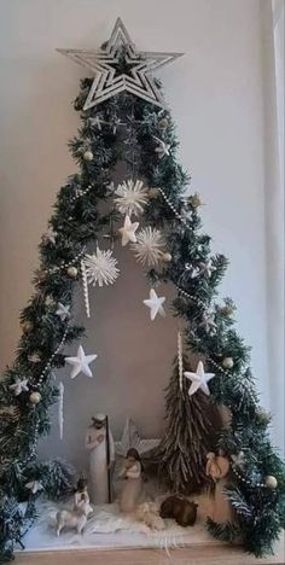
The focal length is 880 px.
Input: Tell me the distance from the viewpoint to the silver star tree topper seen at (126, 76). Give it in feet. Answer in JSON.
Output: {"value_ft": 6.9}
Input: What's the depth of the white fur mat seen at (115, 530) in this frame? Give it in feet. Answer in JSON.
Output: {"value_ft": 6.8}
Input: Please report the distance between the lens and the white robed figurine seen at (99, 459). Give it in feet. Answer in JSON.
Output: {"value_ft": 7.1}
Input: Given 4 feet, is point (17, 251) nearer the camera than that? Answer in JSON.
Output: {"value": false}
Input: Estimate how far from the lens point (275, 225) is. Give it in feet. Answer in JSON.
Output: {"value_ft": 7.7}
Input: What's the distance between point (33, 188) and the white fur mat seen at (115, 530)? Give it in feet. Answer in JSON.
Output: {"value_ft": 2.9}
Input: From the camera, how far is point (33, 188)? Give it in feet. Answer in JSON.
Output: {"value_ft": 7.4}
